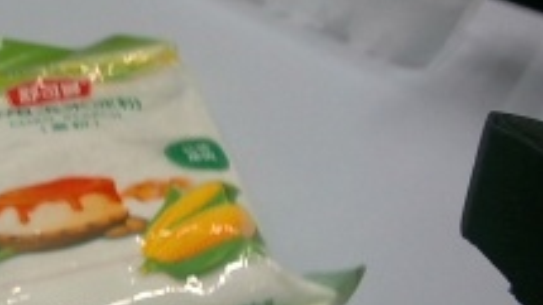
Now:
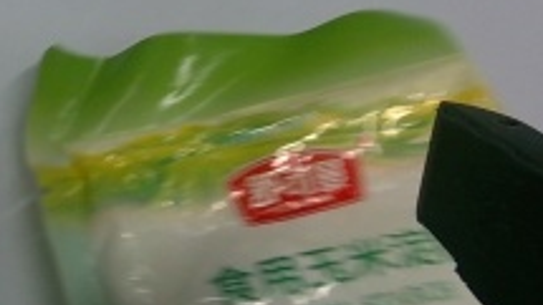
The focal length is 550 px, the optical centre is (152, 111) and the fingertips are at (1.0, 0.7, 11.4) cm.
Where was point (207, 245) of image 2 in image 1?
out of view
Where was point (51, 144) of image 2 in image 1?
out of view
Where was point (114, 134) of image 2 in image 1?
out of view
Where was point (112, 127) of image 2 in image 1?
out of view
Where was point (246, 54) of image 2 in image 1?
[36, 49]
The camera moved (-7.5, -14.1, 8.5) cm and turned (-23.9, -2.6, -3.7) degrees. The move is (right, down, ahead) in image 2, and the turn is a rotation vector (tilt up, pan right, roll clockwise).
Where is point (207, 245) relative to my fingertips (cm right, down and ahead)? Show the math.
In image 1: out of view, so can't triangulate
Depth ≈ 14.4 cm
Right of the camera = (x - centre x) * depth / focal length = (207 - 152) * 14.4 / 550 = 1.4 cm
Down from the camera = (y - centre y) * depth / focal length = (245 - 111) * 14.4 / 550 = 3.5 cm
From the fingertips = (right, down, depth) - fingertips = (1.4, 3.5, 14.4) - (1.0, 0.7, 11.4) = (0.4, 2.8, 3.0) cm
Is that point where the fingertips would close? no
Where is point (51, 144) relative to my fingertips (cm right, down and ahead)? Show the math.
In image 1: out of view, so can't triangulate
Depth ≈ 16.0 cm
Right of the camera = (x - centre x) * depth / focal length = (51 - 152) * 16.0 / 550 = -2.9 cm
Down from the camera = (y - centre y) * depth / focal length = (144 - 111) * 16.0 / 550 = 1.0 cm
From the fingertips = (right, down, depth) - fingertips = (-2.9, 1.0, 16.0) - (1.0, 0.7, 11.4) = (-3.9, 0.3, 4.6) cm
Is that point where the fingertips would close? no
